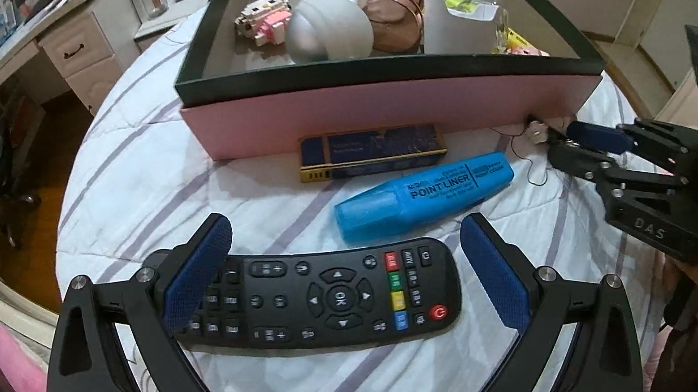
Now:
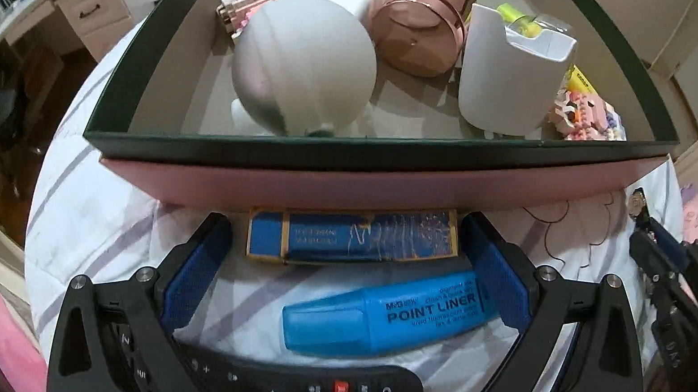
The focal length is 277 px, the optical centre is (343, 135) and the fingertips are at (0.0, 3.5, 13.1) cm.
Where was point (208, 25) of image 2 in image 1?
[231, 32]
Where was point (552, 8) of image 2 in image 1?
out of view
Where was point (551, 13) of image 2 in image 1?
out of view
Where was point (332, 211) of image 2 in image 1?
[355, 131]
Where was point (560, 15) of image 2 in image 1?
out of view
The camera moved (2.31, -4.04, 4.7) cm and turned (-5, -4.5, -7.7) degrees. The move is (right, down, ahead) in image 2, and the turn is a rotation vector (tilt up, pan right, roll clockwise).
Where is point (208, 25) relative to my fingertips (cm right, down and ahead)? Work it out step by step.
Same point in image 1: (231, 32)
Lens distortion: too large to triangulate
Depth by eye ≈ 14.7 cm
Right of the camera ≈ -8.4 cm
Down from the camera ≈ -6.8 cm
From the fingertips = (right, down, depth) − fingertips = (-8.4, -6.8, 14.7) − (0.0, 3.5, 13.1) = (-8.4, -10.3, 1.6) cm
If I closed now, would that point be between the fingertips? no
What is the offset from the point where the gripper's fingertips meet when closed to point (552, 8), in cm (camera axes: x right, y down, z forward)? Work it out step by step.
Same point in image 1: out of view, so can't triangulate
Depth by eye ≈ 17.6 cm
Right of the camera ≈ 18.8 cm
Down from the camera ≈ -11.5 cm
From the fingertips = (right, down, depth) − fingertips = (18.8, -11.5, 17.6) − (0.0, 3.5, 13.1) = (18.8, -15.0, 4.5) cm
If I closed now, would that point be between the fingertips? no
